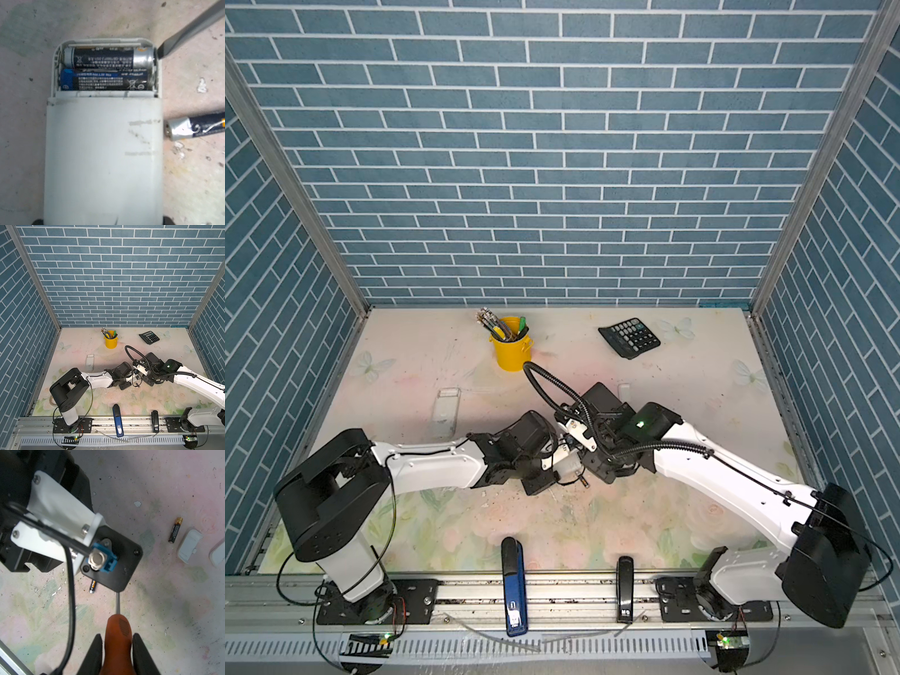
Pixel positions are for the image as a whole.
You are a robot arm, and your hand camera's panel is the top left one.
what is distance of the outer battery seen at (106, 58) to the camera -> It's 9.4 centimeters away.
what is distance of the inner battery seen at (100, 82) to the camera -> It's 9.4 centimeters away.
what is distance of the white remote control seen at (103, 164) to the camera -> It's 8.5 centimeters away.
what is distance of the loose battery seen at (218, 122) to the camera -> It's 9.2 centimeters away.
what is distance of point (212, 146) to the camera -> It's 10.0 centimeters away.
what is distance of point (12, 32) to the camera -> It's 11.3 centimeters away.
